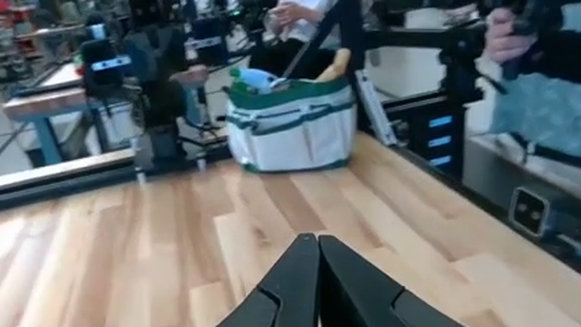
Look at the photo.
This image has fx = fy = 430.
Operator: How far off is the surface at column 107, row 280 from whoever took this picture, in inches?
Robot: 19.0 in
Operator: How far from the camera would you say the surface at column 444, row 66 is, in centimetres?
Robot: 107.9 cm
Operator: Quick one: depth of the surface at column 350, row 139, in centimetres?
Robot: 72.9 cm
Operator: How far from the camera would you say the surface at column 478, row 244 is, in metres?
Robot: 0.464 m
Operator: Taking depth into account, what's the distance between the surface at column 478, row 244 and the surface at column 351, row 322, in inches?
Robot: 17.4 in
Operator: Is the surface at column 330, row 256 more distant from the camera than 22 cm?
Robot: no
